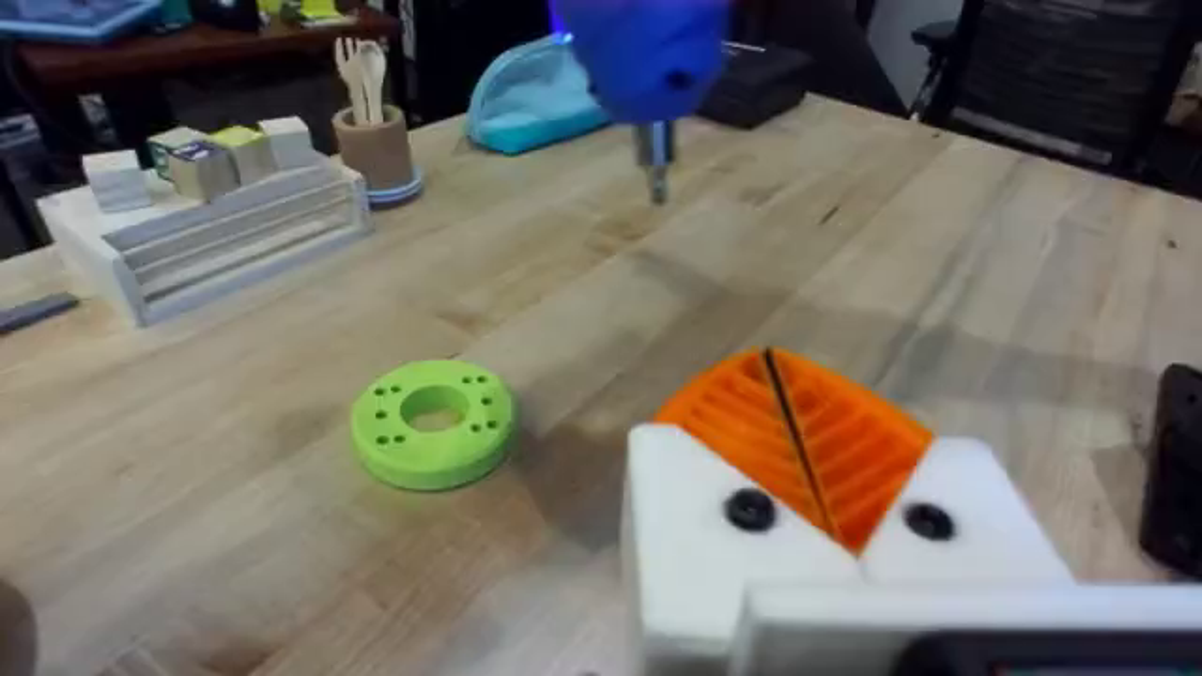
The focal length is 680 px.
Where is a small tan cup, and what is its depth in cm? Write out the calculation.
Pixel: (372, 147)
Endpoints: (342, 154), (409, 142)
Apparent size = √((409 − 342)² + (154 − 142)²) = 68 px
Physical size ≈ 5.6 cm
Depth = focal length × physical size ÷ apparent size = 680 × 5.6 ÷ 68 = 56.0 cm
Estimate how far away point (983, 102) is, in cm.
158.5
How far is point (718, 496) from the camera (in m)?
0.12
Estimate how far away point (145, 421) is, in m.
0.38
